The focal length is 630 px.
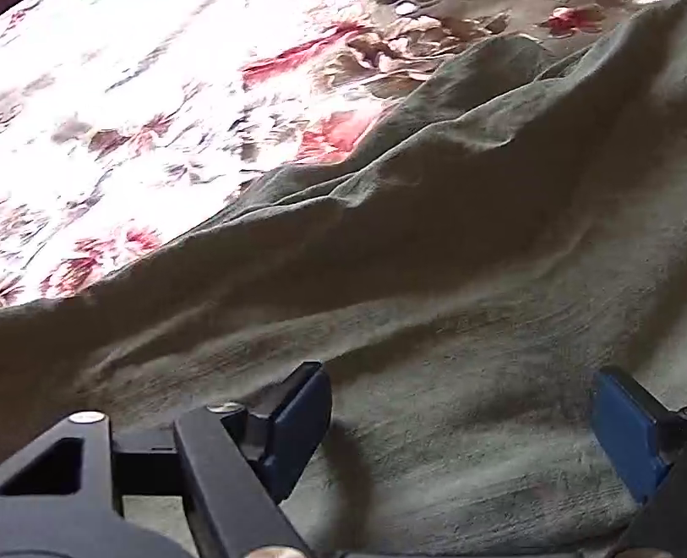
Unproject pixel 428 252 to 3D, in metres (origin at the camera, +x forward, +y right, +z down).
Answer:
(0.185, 0.025, -0.008)

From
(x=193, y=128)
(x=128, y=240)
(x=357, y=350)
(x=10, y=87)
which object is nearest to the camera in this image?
(x=357, y=350)

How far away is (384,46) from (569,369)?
268 mm

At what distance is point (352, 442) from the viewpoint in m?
0.159

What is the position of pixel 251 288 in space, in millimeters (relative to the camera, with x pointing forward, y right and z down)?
(190, -28, 3)

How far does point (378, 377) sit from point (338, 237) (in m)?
0.045

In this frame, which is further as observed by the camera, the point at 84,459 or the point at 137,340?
the point at 137,340

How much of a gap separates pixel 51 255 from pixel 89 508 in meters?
0.269

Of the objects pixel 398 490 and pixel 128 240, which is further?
pixel 128 240

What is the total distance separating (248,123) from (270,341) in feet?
0.650

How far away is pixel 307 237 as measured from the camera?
0.190 meters

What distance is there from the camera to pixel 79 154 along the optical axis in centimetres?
40.2

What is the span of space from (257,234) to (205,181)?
13.6cm

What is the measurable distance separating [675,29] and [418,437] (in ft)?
0.532

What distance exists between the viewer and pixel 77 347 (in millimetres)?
200

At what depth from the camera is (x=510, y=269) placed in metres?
0.177

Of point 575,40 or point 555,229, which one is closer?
point 555,229

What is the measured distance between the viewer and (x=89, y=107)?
0.457 meters

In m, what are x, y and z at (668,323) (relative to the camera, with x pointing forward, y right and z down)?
(0.152, 0.086, 0.013)

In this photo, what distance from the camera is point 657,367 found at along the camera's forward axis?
149 mm

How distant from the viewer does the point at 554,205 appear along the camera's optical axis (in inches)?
7.13

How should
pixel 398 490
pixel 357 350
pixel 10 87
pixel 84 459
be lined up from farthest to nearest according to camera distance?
pixel 10 87 > pixel 357 350 > pixel 398 490 > pixel 84 459

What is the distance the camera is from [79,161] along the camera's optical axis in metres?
0.394
